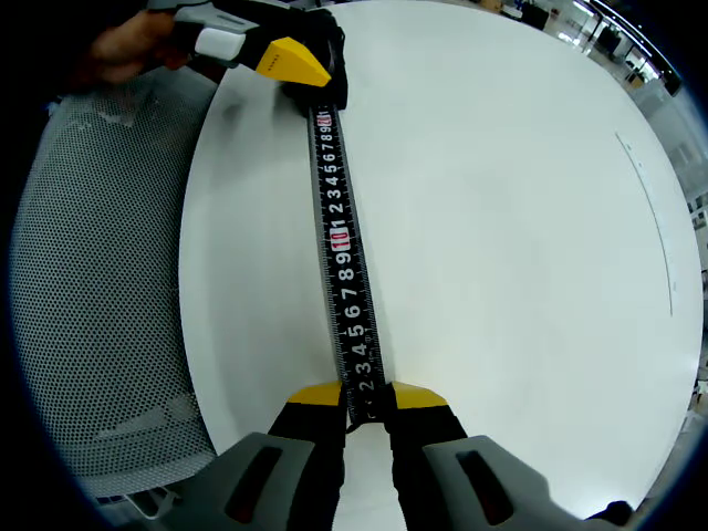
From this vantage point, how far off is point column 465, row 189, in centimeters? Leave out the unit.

14.2

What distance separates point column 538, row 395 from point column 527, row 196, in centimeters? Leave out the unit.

14.7

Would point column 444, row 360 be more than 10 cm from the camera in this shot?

yes

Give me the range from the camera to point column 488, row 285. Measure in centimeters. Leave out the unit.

13.1

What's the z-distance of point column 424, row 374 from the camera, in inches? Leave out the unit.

4.9

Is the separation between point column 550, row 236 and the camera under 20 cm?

yes

